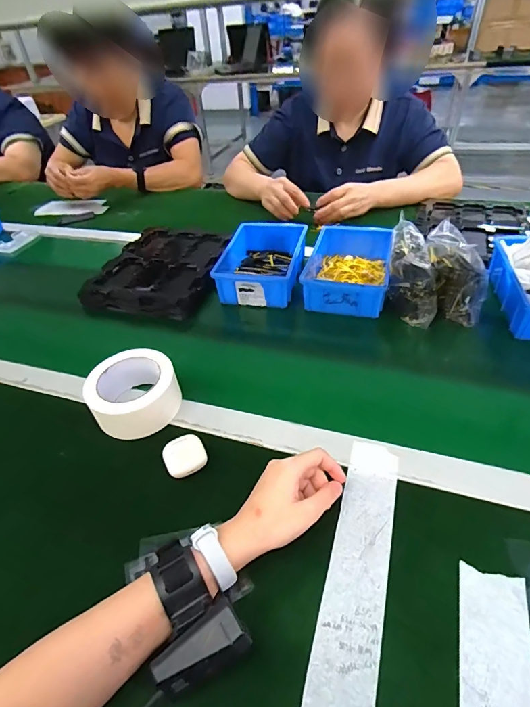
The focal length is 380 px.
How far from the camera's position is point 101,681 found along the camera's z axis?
269 mm

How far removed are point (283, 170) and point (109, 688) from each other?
1200 mm

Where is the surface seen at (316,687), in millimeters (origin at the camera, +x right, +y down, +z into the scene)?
(39, 256, 287)

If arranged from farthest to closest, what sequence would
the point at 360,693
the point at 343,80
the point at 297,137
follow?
1. the point at 297,137
2. the point at 343,80
3. the point at 360,693

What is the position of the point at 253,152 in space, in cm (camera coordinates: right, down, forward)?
(-3.5, -58.4, 112.4)

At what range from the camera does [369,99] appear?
0.994m

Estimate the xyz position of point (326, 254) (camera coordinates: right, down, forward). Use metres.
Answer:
(0.122, -0.199, 0.772)

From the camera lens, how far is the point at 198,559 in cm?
31.4

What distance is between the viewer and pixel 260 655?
12.04 inches

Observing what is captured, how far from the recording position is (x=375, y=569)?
1.133 ft

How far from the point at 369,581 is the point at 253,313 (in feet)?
1.513

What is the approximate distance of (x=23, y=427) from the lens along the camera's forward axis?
44.8 centimetres

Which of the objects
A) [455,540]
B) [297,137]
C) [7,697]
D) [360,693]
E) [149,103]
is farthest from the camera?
[149,103]

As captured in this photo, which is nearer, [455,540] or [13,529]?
[455,540]

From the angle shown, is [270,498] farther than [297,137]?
No

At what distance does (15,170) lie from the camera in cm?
134.0

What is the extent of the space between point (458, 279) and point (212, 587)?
0.521 metres

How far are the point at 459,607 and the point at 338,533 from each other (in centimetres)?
11.2

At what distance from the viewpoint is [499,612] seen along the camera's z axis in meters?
0.314

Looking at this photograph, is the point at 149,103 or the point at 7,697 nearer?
the point at 7,697

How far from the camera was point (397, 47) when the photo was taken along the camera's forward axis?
0.908 m

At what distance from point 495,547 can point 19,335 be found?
137.0 cm

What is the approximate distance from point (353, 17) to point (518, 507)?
1.007m
